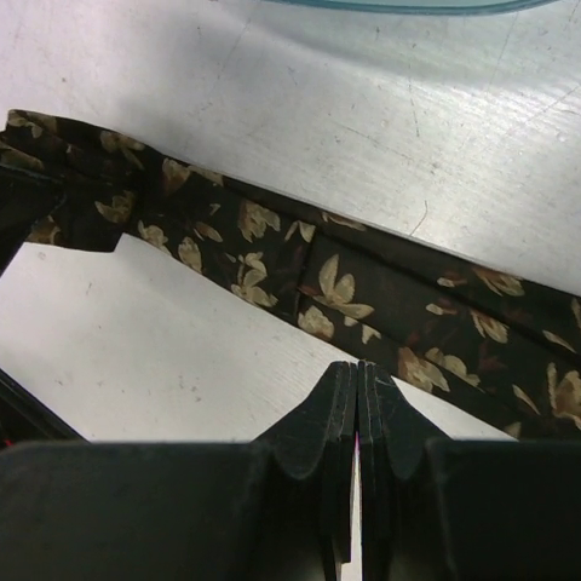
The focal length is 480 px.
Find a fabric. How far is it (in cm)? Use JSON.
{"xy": [544, 362], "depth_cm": 20.9}
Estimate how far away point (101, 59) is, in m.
0.279
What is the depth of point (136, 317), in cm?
32.5
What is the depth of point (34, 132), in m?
0.229
